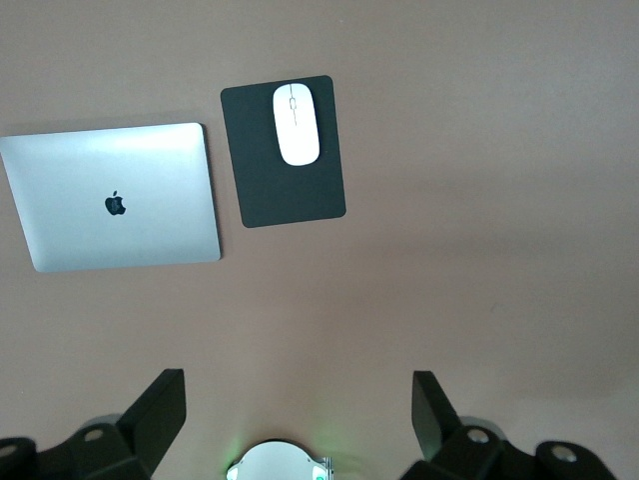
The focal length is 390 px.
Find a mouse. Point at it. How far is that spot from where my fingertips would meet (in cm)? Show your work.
Where the fingertips would meet: at (298, 390), depth ≈ 16.4 cm
Mouse: at (294, 107), depth ≈ 55.0 cm
Forward = object depth - fingertip depth = 55.0 - 16.4 = 38.6 cm
Right of the fingertips ≈ -3.0 cm
Down from the fingertips ≈ -25.7 cm
Straight-line distance = √(forward² + right² + down²) = √(38.6² + (-3.0)² + (-25.7)²) = 46.5 cm
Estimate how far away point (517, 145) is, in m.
0.583
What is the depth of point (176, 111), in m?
0.564
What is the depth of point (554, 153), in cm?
58.7
